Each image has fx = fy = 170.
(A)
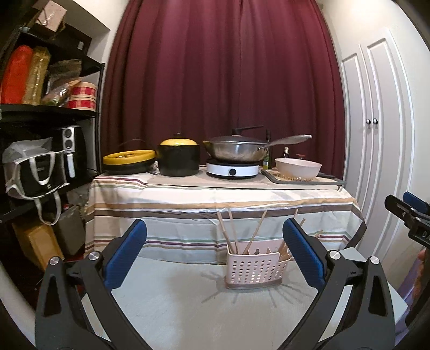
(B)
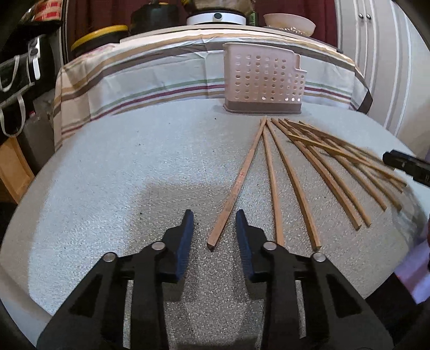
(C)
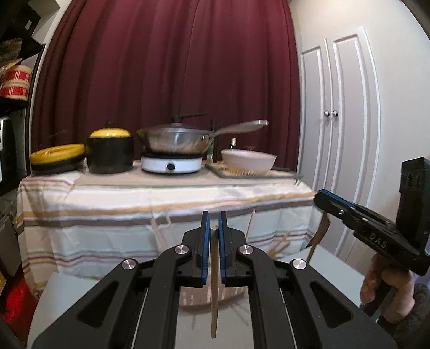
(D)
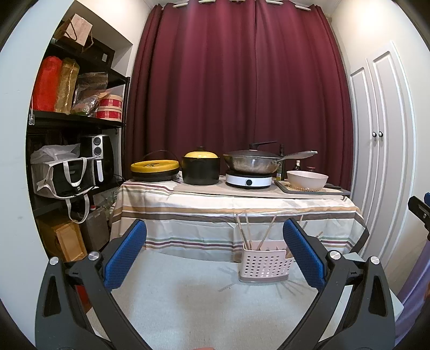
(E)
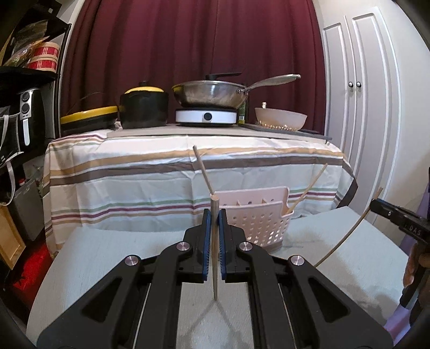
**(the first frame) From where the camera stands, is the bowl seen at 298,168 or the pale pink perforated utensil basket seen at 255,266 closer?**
the pale pink perforated utensil basket

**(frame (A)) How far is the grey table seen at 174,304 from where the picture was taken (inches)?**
13.2 in

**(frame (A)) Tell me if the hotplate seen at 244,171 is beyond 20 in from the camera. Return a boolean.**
true

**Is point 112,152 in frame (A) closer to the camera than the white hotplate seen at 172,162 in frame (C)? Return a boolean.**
false

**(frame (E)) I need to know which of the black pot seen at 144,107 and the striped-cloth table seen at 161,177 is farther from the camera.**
the black pot

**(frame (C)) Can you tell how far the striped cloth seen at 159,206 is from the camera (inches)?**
18.4 in

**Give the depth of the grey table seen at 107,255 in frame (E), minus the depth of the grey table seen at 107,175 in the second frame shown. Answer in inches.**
4.6 in

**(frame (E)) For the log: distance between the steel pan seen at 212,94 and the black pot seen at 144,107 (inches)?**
10.3 in

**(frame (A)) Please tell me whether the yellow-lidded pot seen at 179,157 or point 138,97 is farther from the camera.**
point 138,97

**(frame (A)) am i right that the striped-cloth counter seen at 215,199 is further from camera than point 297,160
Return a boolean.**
false

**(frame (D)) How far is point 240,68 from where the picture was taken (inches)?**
41.5 in

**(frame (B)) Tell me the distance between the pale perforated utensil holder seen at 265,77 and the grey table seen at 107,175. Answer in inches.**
12.5 in

